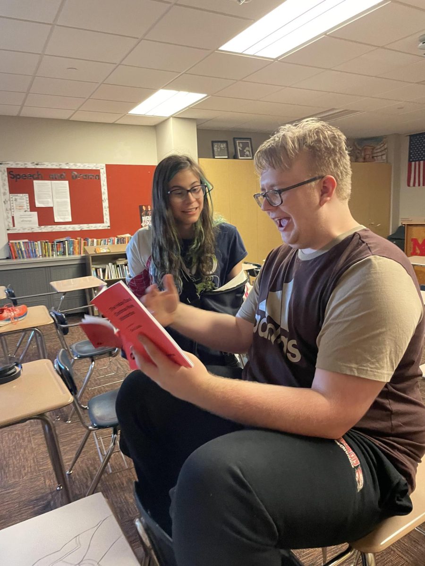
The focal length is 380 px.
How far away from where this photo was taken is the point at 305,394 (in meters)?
0.80

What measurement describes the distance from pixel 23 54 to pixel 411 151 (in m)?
7.25

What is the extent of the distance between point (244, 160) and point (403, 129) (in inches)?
131

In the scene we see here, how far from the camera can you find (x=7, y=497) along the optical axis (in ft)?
6.15

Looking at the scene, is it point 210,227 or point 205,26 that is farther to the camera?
point 205,26

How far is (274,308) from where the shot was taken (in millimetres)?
1109

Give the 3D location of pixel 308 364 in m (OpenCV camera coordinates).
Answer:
(0.24, 0.20, 0.95)

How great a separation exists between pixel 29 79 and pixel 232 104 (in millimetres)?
2408

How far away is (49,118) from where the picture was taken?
17.1 feet

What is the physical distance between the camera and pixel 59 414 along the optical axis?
268 centimetres

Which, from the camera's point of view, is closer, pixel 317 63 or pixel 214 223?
pixel 214 223

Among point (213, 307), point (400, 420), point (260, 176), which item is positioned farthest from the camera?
point (213, 307)

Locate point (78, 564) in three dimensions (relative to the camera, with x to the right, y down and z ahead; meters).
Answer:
(-0.27, 0.57, 0.77)

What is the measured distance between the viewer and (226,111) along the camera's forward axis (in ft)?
17.6

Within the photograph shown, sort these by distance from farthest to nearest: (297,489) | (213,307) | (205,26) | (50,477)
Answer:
(205,26)
(50,477)
(213,307)
(297,489)

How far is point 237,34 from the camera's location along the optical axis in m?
2.99

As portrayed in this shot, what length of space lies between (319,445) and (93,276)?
489cm

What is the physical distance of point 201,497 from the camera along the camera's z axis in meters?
0.71

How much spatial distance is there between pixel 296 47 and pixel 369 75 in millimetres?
1217

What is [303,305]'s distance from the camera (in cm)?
96

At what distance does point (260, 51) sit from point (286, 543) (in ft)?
12.2

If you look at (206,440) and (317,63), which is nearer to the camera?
(206,440)

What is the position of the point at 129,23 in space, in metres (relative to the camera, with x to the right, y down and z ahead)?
(-0.59, -1.86, 2.74)
